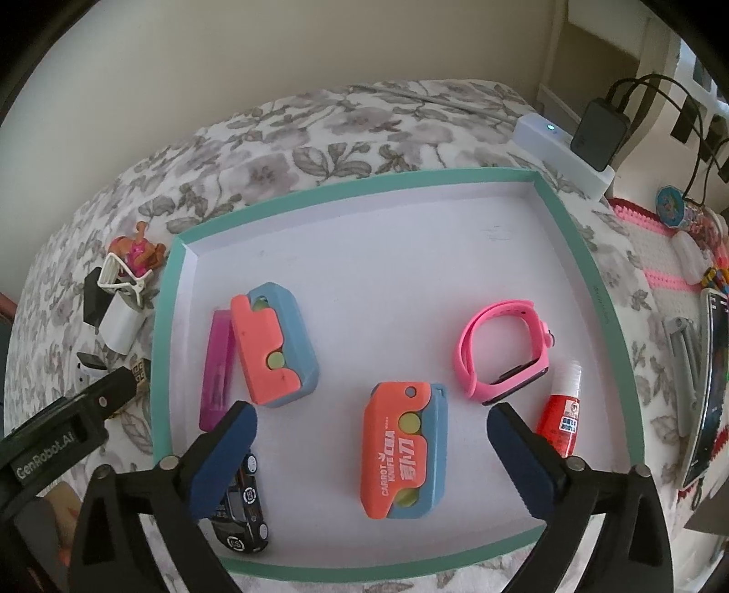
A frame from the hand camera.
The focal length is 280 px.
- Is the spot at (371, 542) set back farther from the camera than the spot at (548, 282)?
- no
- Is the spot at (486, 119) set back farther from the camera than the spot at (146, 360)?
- yes
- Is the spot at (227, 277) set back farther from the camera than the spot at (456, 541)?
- yes
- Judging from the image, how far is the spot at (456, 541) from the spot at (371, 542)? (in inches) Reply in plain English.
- Measured in 3D, the distance from the spot at (456, 541) to the spot at (371, 542) is 1.9 inches.
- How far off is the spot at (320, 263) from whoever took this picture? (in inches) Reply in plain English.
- The spot at (320, 263) has a depth from the camera of 7.1 inches.
